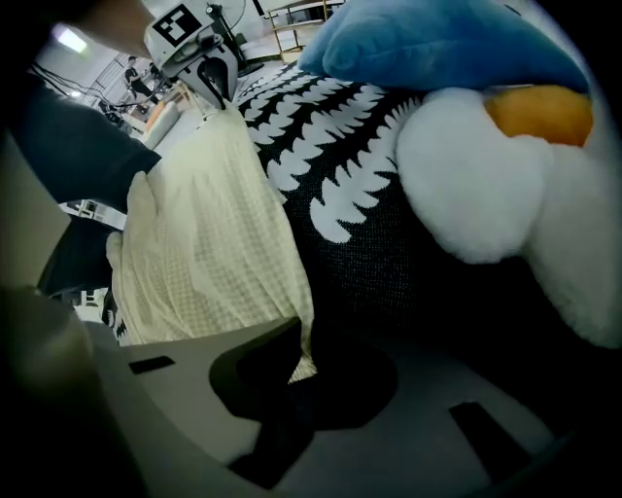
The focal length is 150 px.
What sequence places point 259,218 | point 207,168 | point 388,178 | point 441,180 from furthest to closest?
1. point 207,168
2. point 259,218
3. point 388,178
4. point 441,180

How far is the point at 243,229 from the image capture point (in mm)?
127

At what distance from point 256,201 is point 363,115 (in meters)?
0.149

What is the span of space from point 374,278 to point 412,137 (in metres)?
0.115

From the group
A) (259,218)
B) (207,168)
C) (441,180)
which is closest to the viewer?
(441,180)

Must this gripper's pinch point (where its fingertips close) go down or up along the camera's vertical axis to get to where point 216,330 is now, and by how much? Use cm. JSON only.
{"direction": "down", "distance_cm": 2.8}

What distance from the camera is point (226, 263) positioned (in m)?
0.126

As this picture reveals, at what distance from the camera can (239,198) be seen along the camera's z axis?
5.24 inches

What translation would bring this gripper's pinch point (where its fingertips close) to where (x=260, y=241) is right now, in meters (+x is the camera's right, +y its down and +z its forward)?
(-0.036, -0.058, 0.017)

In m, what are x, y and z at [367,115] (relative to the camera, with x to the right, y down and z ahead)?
(0.062, -0.143, 0.122)

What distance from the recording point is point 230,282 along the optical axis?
0.401 ft

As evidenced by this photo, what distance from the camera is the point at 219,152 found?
149 mm

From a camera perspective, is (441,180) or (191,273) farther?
(191,273)

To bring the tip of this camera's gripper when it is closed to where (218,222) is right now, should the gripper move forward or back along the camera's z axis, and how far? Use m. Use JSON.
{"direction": "forward", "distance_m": 0.025}

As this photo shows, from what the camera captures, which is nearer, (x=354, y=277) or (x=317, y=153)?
(x=354, y=277)

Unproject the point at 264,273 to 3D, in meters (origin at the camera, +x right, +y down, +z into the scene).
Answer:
(-0.039, 0.022, 0.120)

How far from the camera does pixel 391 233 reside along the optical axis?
0.095m

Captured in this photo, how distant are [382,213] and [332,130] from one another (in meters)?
0.097

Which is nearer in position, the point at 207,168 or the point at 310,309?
the point at 310,309

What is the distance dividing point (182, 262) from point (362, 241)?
0.604 ft

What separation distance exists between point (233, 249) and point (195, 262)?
5.0cm

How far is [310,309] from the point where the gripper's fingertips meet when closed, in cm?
0.8

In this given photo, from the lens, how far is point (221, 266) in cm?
12.6

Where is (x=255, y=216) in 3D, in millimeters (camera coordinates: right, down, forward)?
(-51, -28, 128)

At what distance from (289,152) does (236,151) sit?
0.070m

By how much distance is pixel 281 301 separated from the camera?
114mm

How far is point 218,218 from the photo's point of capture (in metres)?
0.132
